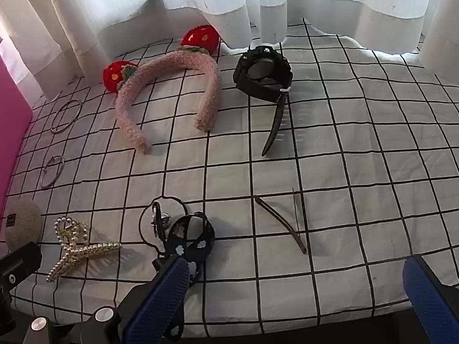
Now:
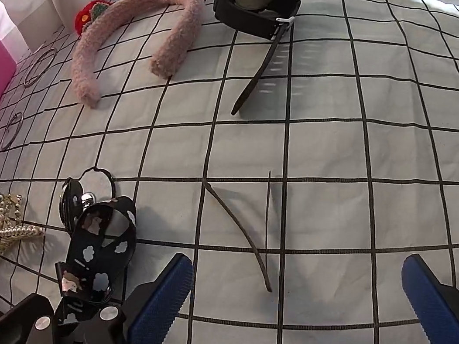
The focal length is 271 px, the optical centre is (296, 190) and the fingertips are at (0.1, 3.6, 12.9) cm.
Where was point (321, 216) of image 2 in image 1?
[325, 210]
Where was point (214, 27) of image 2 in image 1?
[232, 91]
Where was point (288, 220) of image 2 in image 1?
[307, 214]
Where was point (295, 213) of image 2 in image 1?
[310, 210]
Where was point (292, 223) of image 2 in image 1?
[310, 215]
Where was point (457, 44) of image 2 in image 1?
[400, 88]
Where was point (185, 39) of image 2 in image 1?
[216, 103]
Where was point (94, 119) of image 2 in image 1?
[150, 162]
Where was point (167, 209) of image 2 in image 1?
[229, 217]
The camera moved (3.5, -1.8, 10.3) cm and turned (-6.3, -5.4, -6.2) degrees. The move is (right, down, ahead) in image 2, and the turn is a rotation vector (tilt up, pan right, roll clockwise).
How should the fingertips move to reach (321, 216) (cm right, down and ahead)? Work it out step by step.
Same point in image 1: (325, 210)
Lens distortion: small
Without the rotation = (325, 210) rotated by (6.3, 5.4, 6.2) degrees = (350, 185)
Shift in y = 185 - 216 = -31 px
Pixels from centre = 185 - 190 = -5 px
Depth = (focal length × move down - pixels from centre × move ahead) / shift = (271 × (-1.8) - (-5) × 10.3) / (-31) = (-487.8 - (-51.5)) / (-31) = -436.3 / (-31) = 14.1 cm
Right of the camera = (x - centre x) × depth / focal length = (321 - 296) × 14.1 / 271 = 1.3 cm
Down from the camera = (y - centre y) × depth / focal length = (216 - 190) × 14.1 / 271 = 1.4 cm
From the fingertips = (right, down, depth) - fingertips = (1.3, 1.4, 14.1) - (0.1, 3.6, 12.9) = (1.2, -2.2, 1.2) cm
Between the fingers? no
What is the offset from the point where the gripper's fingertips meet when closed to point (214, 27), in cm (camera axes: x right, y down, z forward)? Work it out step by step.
Same point in image 1: (232, 91)
Lens distortion: too large to triangulate
Depth ≈ 19.6 cm
Right of the camera ≈ -7.1 cm
Down from the camera ≈ -14.1 cm
From the fingertips = (right, down, depth) - fingertips = (-7.1, -14.1, 19.6) - (0.1, 3.6, 12.9) = (-7.2, -17.7, 6.7) cm
Between the fingers? no
